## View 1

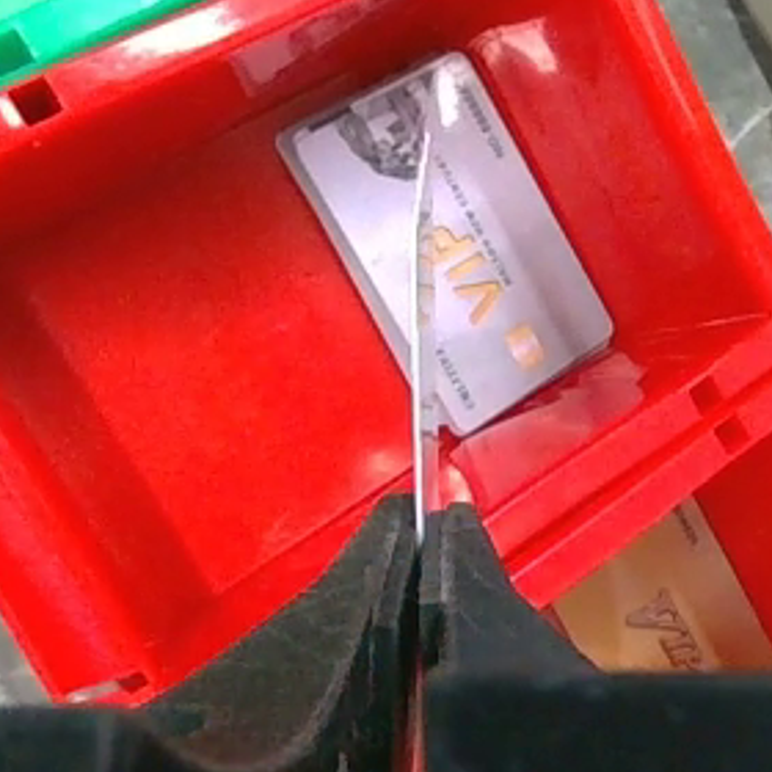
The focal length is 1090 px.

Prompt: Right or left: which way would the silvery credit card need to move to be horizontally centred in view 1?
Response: Left

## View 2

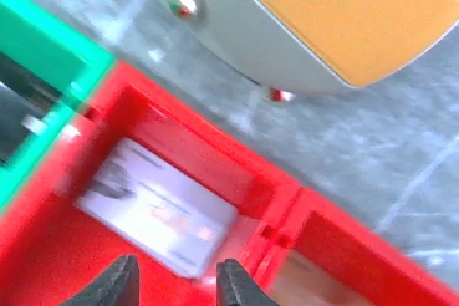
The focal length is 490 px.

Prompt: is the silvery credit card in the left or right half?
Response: Left

